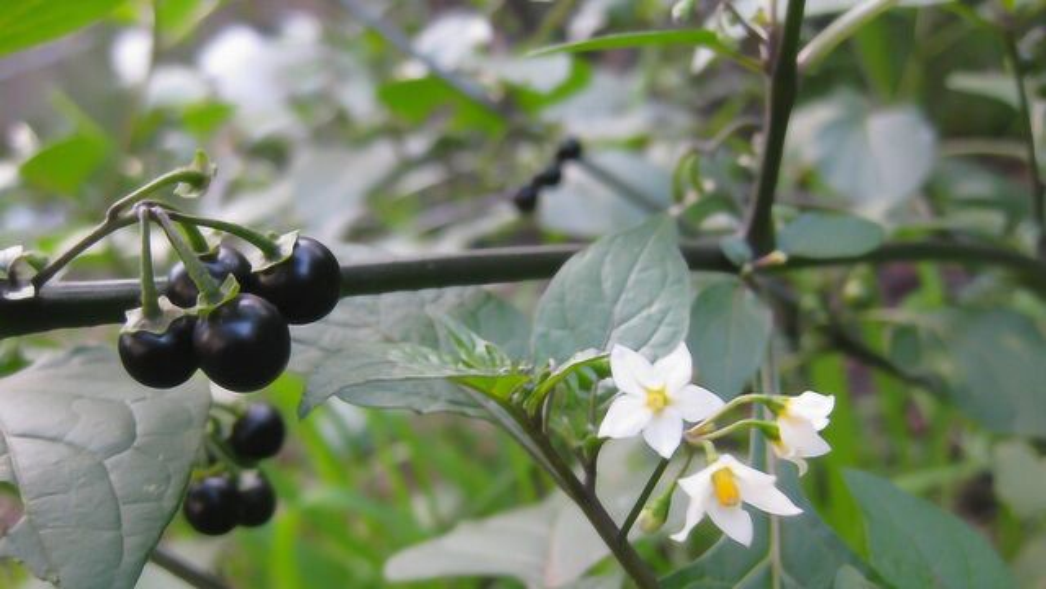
Q: what's the real distance the flower cluster near column 701, row 408 to the hairy stem near column 229, row 229
Use meters.
A: 0.040 m.
Q: Report the point-to-point distance between the spot at column 62, row 422 and the white flower near column 729, row 498. Use meters.
A: 0.055 m.
Q: Would you say the flower cluster near column 701, row 408 lies more than 0.2 m from where the camera is?
A: No.
Q: How far from the camera would you say the white flower near column 729, row 498 is in meters?
A: 0.121 m.
Q: What's the depth of the hairy stem near column 229, row 229 in this frame in meters?
A: 0.120 m.
Q: I'd like the distance from the camera to the spot at column 412, row 305. Use meters.
A: 0.149 m.
Q: What is the depth value of the spot at column 788, row 437 in meters?
A: 0.123 m.
Q: How far is the spot at column 62, row 422 from where the picture was taken in meters?
A: 0.126 m.
